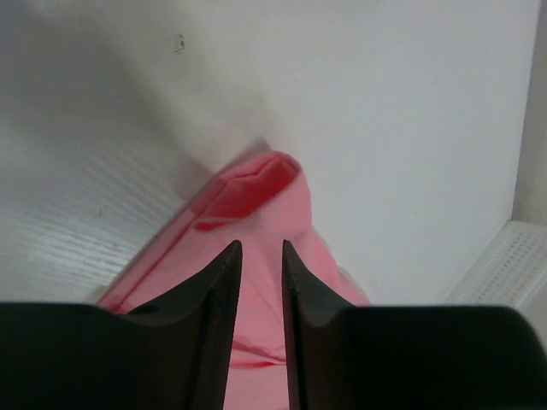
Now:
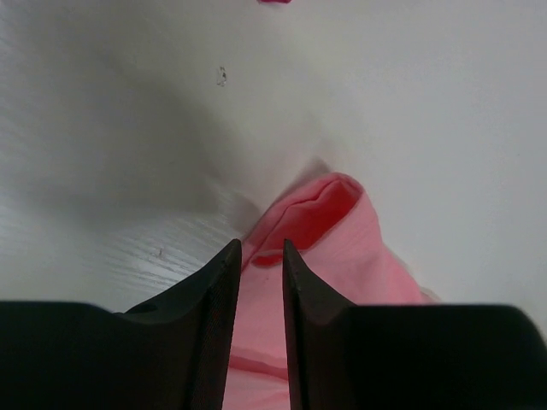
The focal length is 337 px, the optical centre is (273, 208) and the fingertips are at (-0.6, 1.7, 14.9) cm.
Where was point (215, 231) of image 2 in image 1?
[159, 196]
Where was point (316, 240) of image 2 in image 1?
[253, 211]
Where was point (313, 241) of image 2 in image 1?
[250, 212]
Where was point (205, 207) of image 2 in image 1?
[151, 172]
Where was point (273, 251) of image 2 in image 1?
[214, 218]
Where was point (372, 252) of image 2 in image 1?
[302, 227]
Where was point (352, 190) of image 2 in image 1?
[290, 169]
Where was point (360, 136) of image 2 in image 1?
[300, 121]
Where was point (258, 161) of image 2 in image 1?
[206, 132]
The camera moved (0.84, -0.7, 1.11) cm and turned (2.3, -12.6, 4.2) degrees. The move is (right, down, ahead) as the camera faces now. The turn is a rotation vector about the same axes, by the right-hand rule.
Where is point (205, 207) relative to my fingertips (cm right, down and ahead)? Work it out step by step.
Same point in image 1: (151, 172)
Lens distortion: small
Without the rotation = (151, 172) rotated by (-2.3, 12.6, -4.2) degrees = (228, 193)
Disparity in x = 228 - 205 = 23 px
Pixels from centre = 228 - 273 = -45 px
Depth = (focal length * move right - pixels from centre * move ahead) / disparity = (337 * 0.84 - (-45) * 1.11) / 23 = (283.08 - (-49.95)) / 23 = 333.03 / 23 = 14.5 cm
Right of the camera = (x - centre x) * depth / focal length = (205 - 273) * 14.5 / 337 = -2.9 cm
Down from the camera = (y - centre y) * depth / focal length = (207 - 208) * 14.5 / 337 = 0.0 cm
From the fingertips = (right, down, depth) - fingertips = (-2.9, 0.0, 14.5) - (-0.6, 1.7, 14.9) = (-2.3, -1.7, -0.4) cm
Between the fingers? maybe
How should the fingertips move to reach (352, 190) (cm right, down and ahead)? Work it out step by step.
Same point in image 1: (290, 169)
Lens distortion: small, but there's too little parallax to triangulate reliably
Depth ≈ 18.2 cm
Right of the camera = (x - centre x) * depth / focal length = (352 - 273) * 18.2 / 337 = 4.3 cm
Down from the camera = (y - centre y) * depth / focal length = (190 - 208) * 18.2 / 337 = -1.0 cm
From the fingertips = (right, down, depth) - fingertips = (4.3, -1.0, 18.2) - (-0.6, 1.7, 14.9) = (4.9, -2.7, 3.3) cm
Between the fingers? no
